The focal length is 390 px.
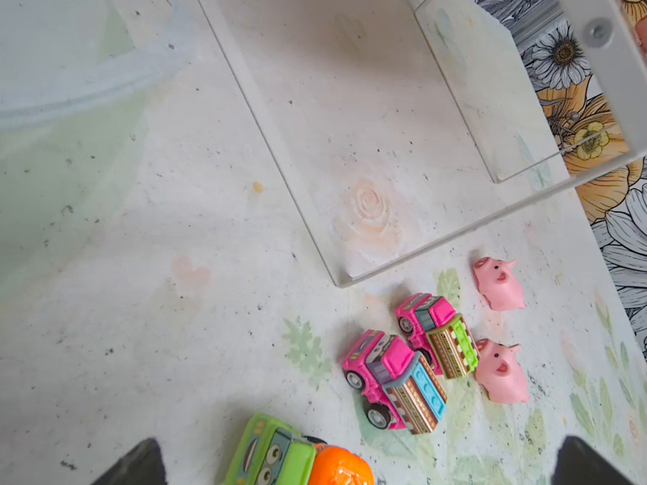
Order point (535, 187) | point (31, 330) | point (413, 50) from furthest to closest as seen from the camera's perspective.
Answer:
1. point (535, 187)
2. point (413, 50)
3. point (31, 330)

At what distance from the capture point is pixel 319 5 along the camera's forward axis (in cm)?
31.3

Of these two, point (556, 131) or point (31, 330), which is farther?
point (556, 131)

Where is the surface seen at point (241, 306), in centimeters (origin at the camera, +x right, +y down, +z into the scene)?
(-3.6, 2.7, 18.7)

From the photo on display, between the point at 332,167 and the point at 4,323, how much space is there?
0.579 feet

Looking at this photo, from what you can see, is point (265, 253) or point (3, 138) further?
point (265, 253)

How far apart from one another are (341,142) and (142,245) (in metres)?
0.151

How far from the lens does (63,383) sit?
0.138 m

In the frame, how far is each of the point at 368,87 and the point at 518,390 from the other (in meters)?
0.246

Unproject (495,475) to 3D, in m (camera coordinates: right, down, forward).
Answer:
(0.119, 0.150, 0.262)

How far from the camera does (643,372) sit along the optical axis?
0.574 m

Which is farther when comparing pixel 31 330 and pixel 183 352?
pixel 183 352

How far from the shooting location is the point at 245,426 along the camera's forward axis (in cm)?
17.0

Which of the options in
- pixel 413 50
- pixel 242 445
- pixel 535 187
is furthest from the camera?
pixel 535 187

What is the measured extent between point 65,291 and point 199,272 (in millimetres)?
48

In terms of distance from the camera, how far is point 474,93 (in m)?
0.474

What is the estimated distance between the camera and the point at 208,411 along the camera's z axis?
16.3cm

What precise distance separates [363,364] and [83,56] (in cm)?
18.1

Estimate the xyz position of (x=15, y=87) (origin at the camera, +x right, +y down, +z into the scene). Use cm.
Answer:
(-11.3, -5.4, 15.9)

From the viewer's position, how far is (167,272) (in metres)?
0.171

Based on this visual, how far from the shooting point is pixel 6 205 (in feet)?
0.476

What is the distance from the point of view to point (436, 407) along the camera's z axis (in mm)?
197

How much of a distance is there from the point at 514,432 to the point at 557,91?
67.4 cm
